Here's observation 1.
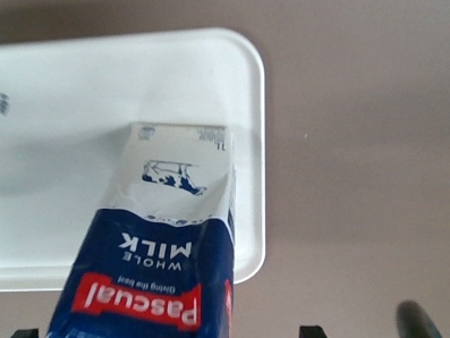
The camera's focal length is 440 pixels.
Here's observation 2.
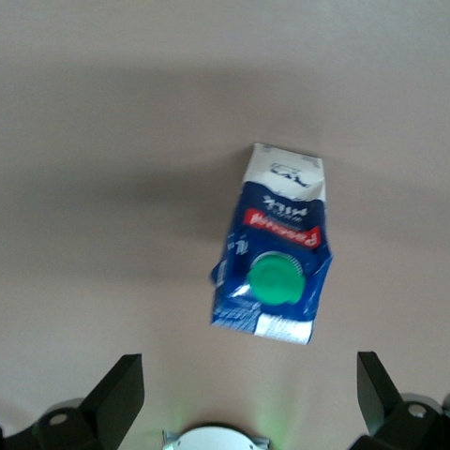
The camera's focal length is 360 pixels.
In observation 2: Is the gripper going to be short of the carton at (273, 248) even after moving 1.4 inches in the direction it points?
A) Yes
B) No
A) Yes
